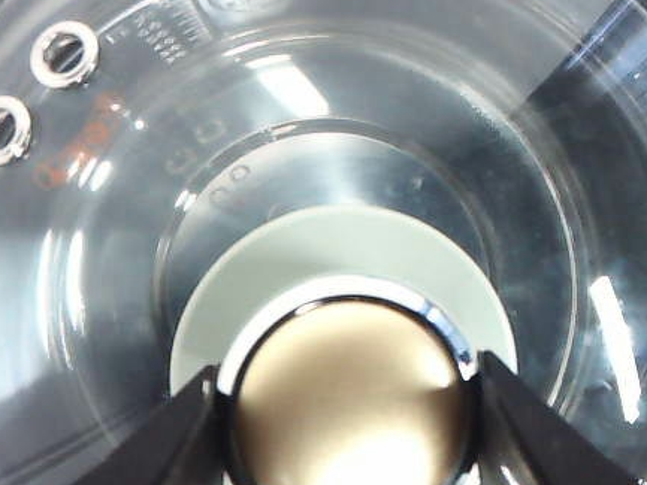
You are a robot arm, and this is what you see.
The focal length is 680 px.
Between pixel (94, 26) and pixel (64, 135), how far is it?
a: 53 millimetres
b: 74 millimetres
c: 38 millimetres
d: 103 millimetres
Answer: c
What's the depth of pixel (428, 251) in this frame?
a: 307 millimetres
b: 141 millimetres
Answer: b
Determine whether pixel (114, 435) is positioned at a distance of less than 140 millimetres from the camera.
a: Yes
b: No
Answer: b
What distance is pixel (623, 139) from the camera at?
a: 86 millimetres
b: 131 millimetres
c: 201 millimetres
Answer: c
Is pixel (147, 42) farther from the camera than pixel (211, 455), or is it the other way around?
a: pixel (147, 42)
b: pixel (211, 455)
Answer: a
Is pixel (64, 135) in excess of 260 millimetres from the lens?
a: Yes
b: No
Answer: b
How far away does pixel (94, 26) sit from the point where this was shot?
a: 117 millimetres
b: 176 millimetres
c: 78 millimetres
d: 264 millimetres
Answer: b
